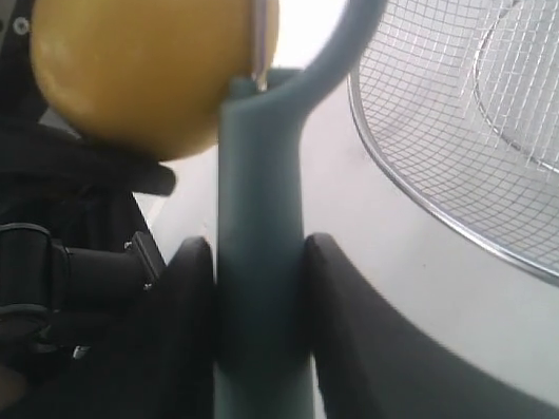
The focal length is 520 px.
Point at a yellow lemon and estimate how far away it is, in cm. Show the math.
Location: (142, 18)
Endpoints: (32, 34), (250, 37)
Span in the image = √((250 − 32)² + (37 − 34)²) = 218 px
Real span ≈ 4.8 cm
Distance from the camera = focal length × real span / span in the image = 520 × 4.8 / 218 = 11.4 cm
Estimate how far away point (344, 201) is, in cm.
39.2
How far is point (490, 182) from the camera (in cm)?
30.6
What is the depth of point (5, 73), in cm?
16.6
